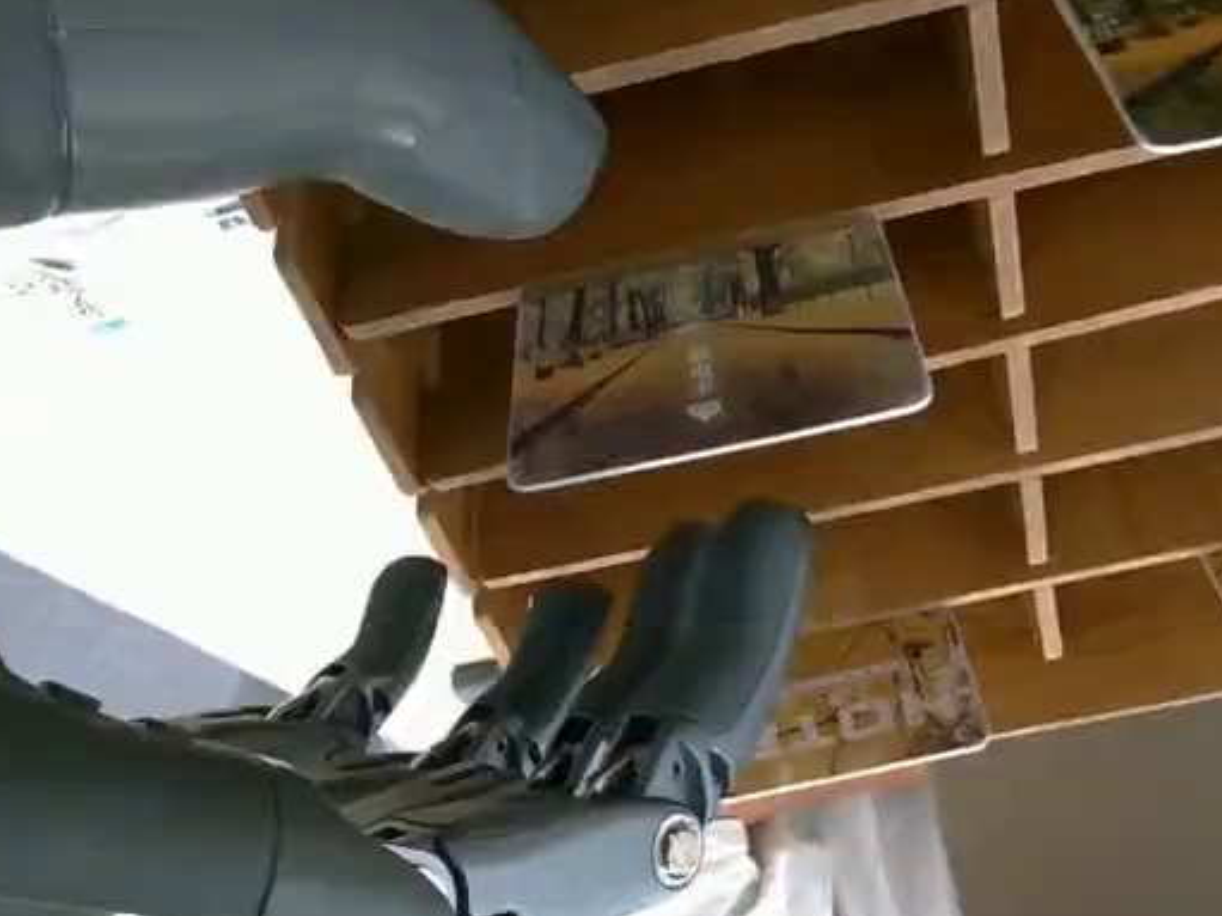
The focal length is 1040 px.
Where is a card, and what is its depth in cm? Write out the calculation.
Pixel: (713, 347)
Endpoints: (511, 392), (909, 308)
Apparent size = sqrt((909 - 511)^2 + (392 - 308)^2) = 407 px
Real size: about 5.3 cm
Distance from the camera = focal length * real size / apparent size = 1040 * 5.3 / 407 = 13.5 cm
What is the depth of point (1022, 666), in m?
0.206
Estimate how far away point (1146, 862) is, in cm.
32.6
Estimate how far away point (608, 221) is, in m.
0.159
